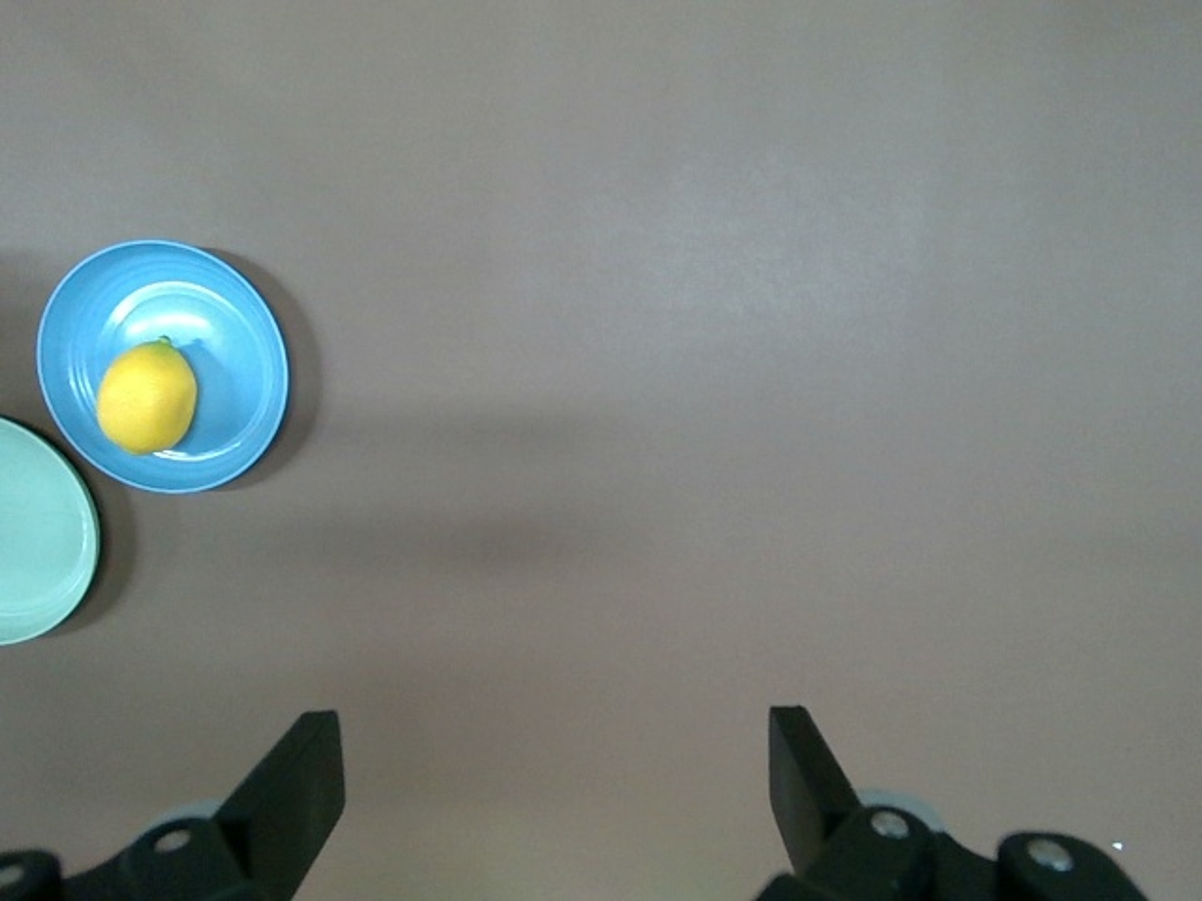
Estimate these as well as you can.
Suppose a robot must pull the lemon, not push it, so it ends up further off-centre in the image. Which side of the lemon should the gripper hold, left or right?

left

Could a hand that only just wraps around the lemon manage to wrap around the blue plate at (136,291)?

no

